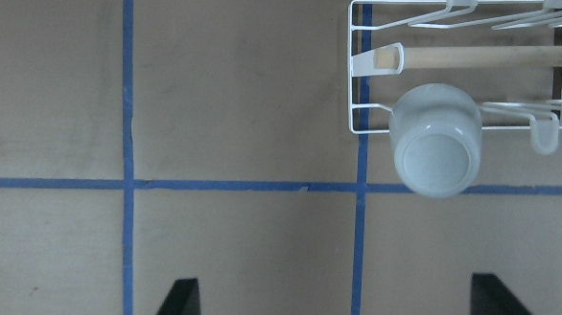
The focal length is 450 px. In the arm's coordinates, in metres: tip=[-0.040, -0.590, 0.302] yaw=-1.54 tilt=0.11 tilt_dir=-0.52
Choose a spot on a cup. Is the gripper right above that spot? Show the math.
Cup: pixel (434, 121)
Going straight down, the gripper lands at: (295, 177)
Gap right in the picture ≈ 0.090 m
Gap up in the picture ≈ 0.057 m
Picture right, in the arm's axes = (cos(yaw), sin(yaw)) = (cos(-1.54), sin(-1.54)) = (0.031, -1.000)
Picture up, in the arm's axes = (-sin(yaw), cos(yaw)) = (1.000, 0.031)
Move = gap right × picture right + gap up × picture up = 0.090 × (0.031, -1.000) + 0.057 × (1.000, 0.031) = (0.060, -0.088) m
New position = tip + move = (-0.040, -0.590) + (0.060, -0.088) = (0.020, -0.678) m
Distance to move = √(0.060² + (-0.088)²) = 0.107 m
Lined up (within 0.02 m)? 0.107 ≥ 0.02, so no
